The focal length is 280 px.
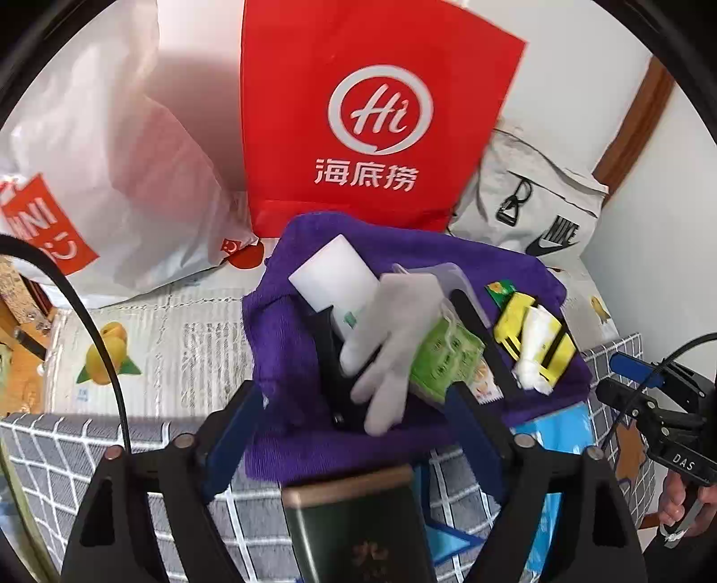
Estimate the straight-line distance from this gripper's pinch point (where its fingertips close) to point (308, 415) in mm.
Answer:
69

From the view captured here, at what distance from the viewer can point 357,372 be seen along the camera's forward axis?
0.192 meters

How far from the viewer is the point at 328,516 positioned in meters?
0.119

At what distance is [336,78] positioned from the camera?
14.9cm

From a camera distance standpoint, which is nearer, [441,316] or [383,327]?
[383,327]

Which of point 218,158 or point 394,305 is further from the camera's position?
point 218,158

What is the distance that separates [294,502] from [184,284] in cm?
22.5

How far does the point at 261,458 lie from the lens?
0.134 m

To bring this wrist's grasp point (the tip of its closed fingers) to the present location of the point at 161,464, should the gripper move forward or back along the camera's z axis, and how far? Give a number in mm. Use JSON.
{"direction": "back", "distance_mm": 74}

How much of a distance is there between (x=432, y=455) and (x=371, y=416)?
0.261 feet

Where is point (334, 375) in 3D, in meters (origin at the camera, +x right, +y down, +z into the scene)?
(-0.015, 0.047, 0.201)

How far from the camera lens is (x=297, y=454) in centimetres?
14.3

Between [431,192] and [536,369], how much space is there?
0.705ft

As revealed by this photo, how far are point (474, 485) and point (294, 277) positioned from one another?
0.780 feet

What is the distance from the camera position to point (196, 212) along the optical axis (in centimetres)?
20.0

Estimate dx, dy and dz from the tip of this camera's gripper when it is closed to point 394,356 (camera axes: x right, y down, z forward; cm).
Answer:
(2.7, -0.5, 4.8)

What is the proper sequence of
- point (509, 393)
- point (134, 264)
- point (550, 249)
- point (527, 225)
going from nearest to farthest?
point (134, 264) < point (509, 393) < point (527, 225) < point (550, 249)

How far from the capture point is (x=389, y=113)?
180 mm

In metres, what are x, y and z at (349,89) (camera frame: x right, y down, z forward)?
(-0.003, -0.169, 0.159)

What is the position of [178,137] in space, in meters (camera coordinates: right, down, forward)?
(-0.137, -0.136, 0.150)

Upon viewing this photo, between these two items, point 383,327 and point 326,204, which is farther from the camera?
point 326,204

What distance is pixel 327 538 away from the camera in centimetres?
11.2

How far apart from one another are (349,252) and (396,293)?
0.193ft

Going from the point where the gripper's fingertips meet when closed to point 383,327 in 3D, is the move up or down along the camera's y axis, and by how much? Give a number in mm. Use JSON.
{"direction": "up", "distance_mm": 25}

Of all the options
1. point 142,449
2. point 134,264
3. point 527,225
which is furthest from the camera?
point 527,225

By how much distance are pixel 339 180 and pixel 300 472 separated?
237 millimetres

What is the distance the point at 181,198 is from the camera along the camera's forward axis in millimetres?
176
